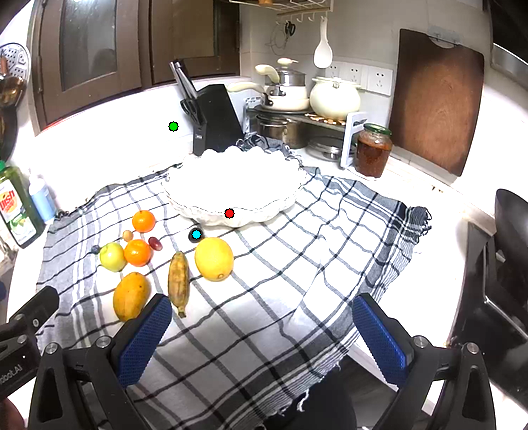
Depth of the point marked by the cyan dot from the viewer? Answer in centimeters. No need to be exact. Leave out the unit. 35
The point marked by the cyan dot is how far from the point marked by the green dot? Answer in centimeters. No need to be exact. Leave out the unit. 48
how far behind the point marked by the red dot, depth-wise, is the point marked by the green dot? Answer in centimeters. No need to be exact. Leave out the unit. 33
